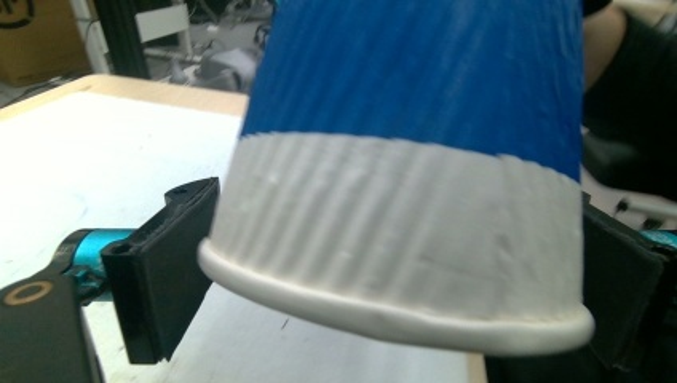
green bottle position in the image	green bottle not visible
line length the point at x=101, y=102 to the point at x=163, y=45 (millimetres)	2537
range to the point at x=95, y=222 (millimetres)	278
